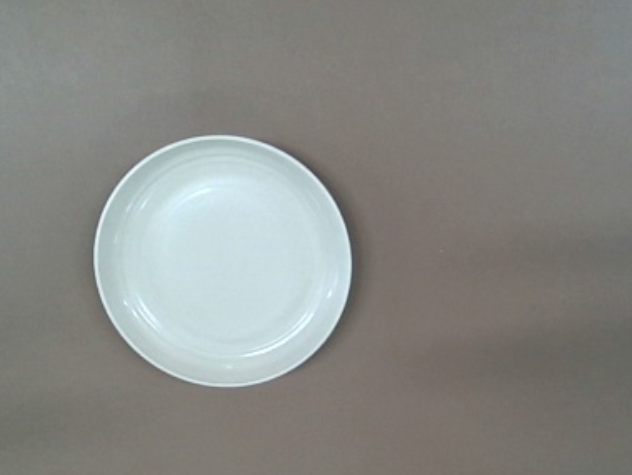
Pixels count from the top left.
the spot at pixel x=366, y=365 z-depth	0.539 m
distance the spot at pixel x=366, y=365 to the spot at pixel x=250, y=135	0.210 m
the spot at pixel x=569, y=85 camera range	0.501 m
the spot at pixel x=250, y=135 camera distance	0.509 m
